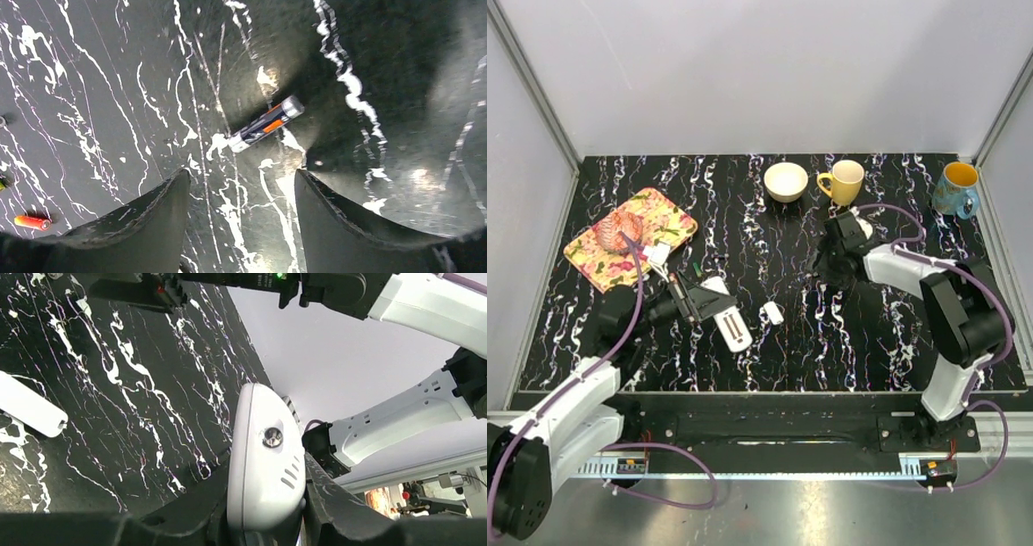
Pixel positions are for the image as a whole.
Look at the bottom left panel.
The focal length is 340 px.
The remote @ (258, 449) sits 6.4 cm from the gripper's fingertips.
